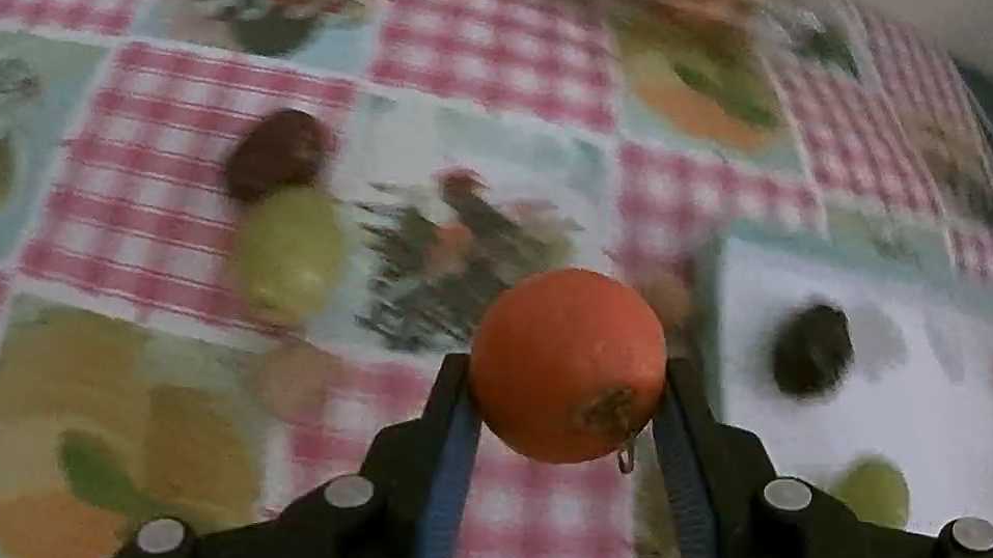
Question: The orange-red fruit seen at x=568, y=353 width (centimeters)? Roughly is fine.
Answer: Roughly 3 cm

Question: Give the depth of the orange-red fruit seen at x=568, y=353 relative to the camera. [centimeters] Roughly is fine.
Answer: Roughly 10 cm

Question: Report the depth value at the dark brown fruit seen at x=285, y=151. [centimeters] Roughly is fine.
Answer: Roughly 22 cm

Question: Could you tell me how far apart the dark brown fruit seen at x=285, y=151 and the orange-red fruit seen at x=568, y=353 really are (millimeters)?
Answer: Roughly 166 mm

